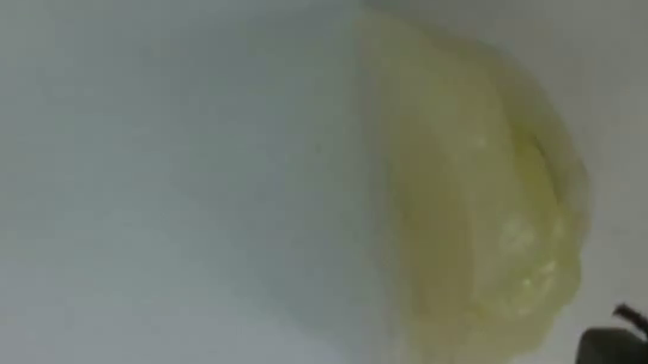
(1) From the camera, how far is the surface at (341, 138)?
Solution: 169 mm.
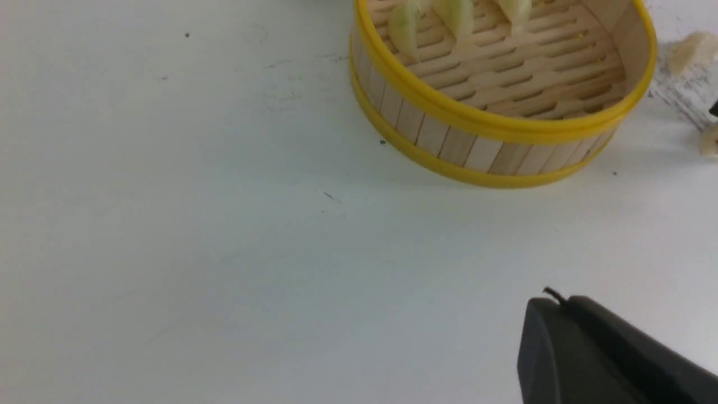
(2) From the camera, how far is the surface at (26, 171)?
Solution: 329 mm.
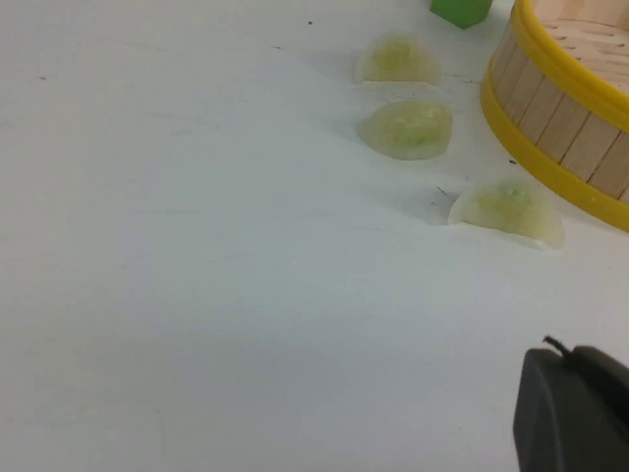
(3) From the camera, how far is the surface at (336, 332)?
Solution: 241 mm.
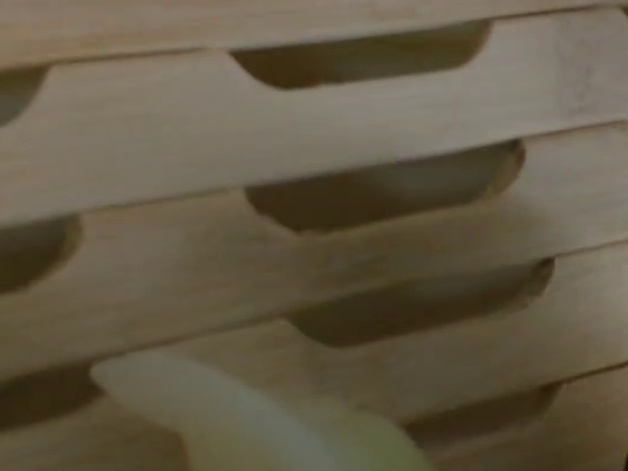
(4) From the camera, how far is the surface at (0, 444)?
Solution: 99 mm.
